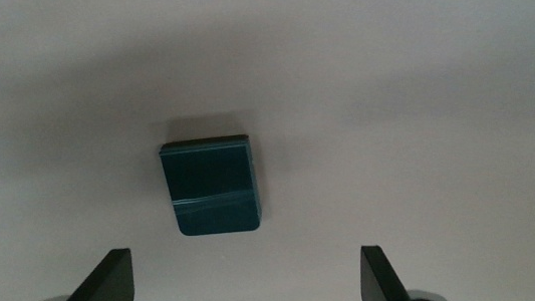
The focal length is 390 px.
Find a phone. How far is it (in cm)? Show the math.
Location: (212, 185)
Edges: (169, 193), (255, 179)
Apparent size = sqrt((255 - 169)^2 + (193 - 179)^2) = 87 px
True size ≈ 7.3 cm
Distance from the camera = focal length * true size / apparent size = 390 * 7.3 / 87 = 32.7 cm
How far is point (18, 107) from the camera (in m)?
0.317
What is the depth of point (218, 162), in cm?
30.9
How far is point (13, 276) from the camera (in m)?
0.377
